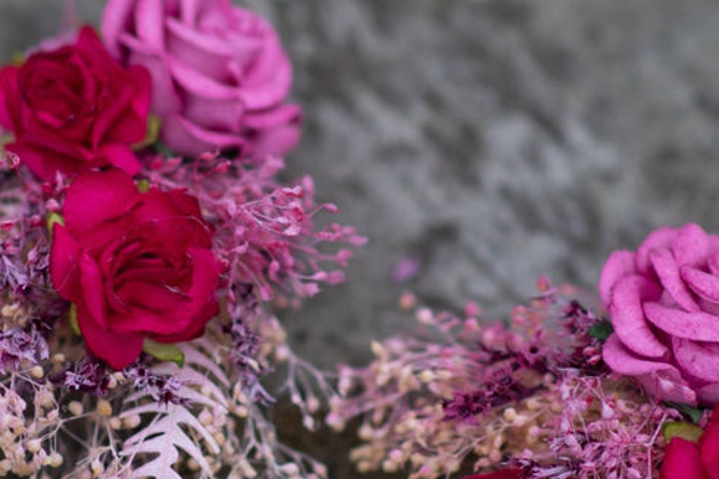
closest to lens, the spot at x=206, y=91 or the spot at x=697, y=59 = spot at x=206, y=91
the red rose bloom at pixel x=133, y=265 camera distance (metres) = 0.274
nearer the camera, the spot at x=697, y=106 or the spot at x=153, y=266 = spot at x=153, y=266
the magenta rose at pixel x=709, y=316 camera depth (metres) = 0.278
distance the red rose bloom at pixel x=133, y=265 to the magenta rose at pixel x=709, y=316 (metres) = 0.089
